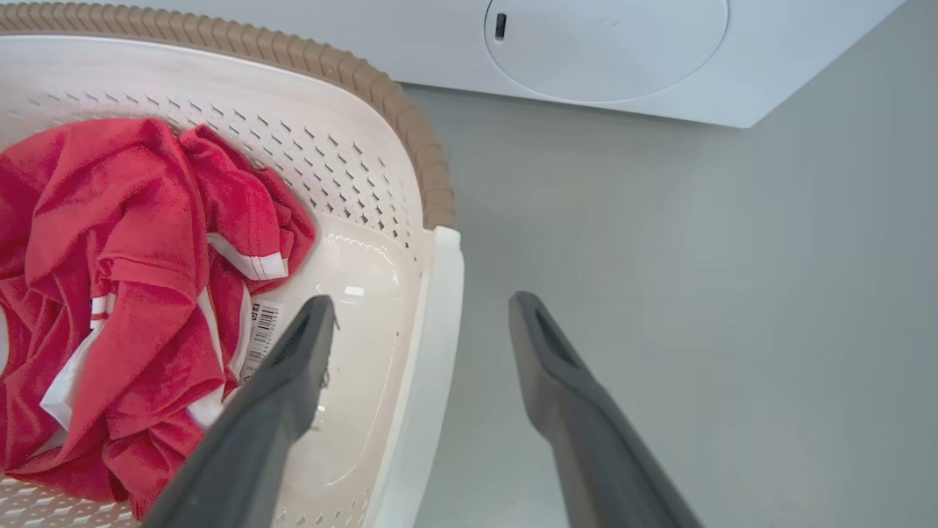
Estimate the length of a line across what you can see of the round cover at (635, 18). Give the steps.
Actual size: about 9.6 cm
Edge pixels: (486, 25), (728, 15)
Size in the image = sqrt((728 - 486)^2 + (25 - 15)^2) = 242 px
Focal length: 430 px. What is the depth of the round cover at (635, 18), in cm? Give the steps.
Depth = focal length * actual size / size in the image = 430 * 9.6 / 242 = 17.1 cm
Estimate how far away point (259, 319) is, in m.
0.266
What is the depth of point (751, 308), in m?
0.241
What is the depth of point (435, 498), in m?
0.244
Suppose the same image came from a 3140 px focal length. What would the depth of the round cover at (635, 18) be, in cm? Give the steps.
Depth = focal length * actual size / size in the image = 3140 * 9.6 / 242 = 124.6 cm
